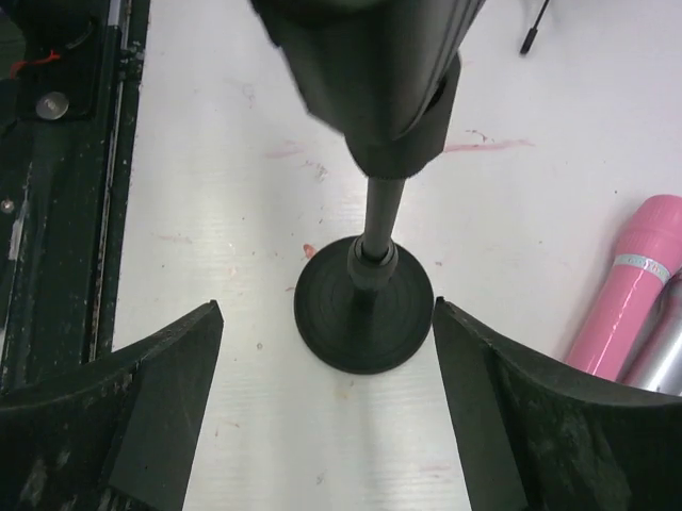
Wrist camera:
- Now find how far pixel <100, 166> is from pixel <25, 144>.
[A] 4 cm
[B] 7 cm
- B
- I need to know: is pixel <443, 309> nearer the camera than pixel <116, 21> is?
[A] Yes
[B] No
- A
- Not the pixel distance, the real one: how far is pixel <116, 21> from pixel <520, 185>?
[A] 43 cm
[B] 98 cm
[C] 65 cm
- A
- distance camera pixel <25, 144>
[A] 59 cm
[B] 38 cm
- B
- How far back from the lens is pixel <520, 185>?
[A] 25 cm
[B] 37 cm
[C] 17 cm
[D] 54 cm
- B
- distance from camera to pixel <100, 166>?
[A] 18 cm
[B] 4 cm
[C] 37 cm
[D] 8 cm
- C
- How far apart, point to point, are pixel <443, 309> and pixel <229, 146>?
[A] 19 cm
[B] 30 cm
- B
